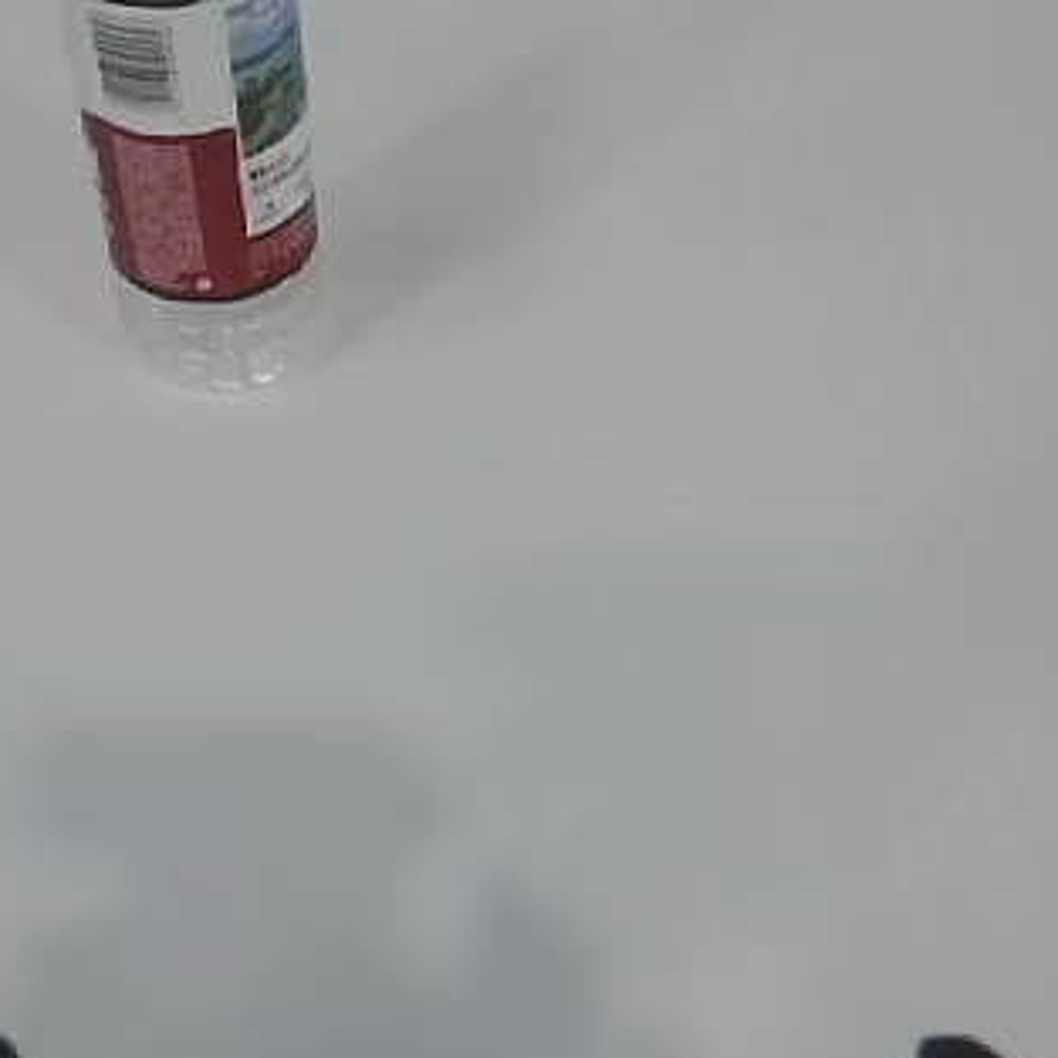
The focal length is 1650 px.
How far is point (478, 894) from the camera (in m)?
0.40
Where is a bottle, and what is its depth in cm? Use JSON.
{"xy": [197, 133], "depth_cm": 43.7}
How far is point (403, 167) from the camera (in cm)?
58.0
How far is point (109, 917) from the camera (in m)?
0.39
